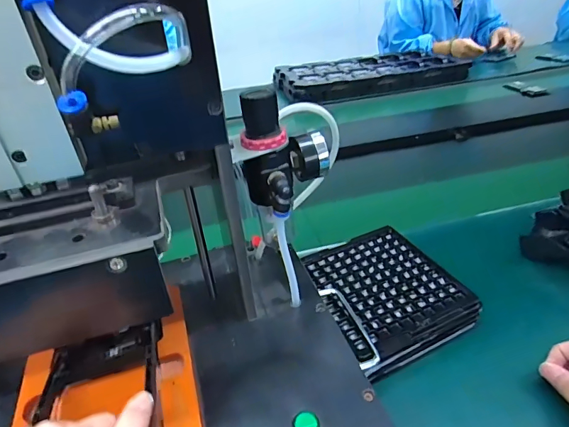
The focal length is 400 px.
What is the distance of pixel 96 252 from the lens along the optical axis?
20.3 cm

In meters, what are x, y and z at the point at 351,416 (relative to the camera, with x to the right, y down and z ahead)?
(0.045, 0.136, 0.269)

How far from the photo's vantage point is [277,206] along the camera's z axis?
0.30 metres

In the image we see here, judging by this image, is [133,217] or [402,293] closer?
[133,217]

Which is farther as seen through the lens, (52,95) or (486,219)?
(486,219)

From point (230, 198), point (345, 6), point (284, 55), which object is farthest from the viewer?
point (284, 55)

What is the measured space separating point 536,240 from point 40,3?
565mm

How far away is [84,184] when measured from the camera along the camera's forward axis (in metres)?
0.23

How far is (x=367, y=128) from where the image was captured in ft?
5.24

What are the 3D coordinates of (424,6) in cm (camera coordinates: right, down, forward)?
(52.2, -77.3, 149.8)

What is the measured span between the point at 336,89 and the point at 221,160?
3.332 ft

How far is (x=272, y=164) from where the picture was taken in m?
0.31

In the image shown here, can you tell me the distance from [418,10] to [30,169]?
1617 mm

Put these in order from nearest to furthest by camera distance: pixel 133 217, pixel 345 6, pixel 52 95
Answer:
pixel 52 95, pixel 133 217, pixel 345 6

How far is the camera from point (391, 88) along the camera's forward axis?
119.4cm

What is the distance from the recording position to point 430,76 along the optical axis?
4.006ft

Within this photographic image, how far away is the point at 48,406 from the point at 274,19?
2759 millimetres

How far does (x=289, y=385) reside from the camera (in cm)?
28.5

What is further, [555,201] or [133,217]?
[555,201]

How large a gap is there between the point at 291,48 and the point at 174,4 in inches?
106.70

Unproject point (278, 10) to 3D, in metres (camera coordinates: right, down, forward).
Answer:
(-0.039, -1.301, 2.585)

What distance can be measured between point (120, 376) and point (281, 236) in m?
0.16

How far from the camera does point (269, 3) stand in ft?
8.40
